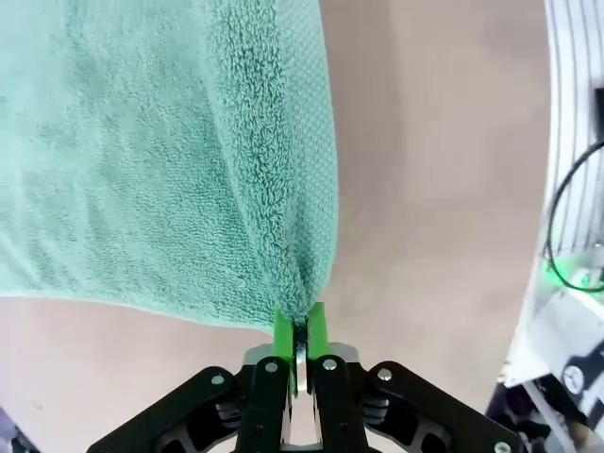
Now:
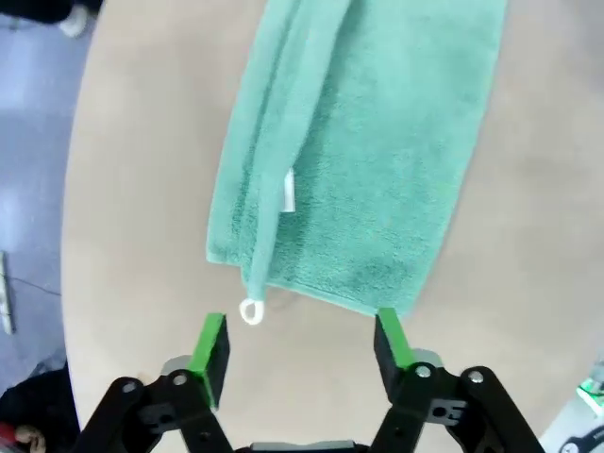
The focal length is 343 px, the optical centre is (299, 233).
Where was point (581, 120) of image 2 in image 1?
out of view
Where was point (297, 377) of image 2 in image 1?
[105, 381]
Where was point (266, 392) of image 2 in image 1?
[98, 399]
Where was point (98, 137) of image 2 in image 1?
out of view
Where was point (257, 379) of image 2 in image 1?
[84, 389]
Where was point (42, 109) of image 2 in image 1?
out of view
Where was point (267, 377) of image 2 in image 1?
[88, 386]
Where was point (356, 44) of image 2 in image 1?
out of view
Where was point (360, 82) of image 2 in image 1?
out of view
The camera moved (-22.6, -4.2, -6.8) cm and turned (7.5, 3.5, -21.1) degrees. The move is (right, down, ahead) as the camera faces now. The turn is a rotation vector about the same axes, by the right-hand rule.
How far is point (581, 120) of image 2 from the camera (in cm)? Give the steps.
Match in image 1: out of view, so can't triangulate
Estimated depth: about 21.4 cm
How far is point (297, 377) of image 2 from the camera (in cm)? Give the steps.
Match in image 1: (105, 381)
Lens distortion: too large to triangulate
Estimated depth: about 29.1 cm
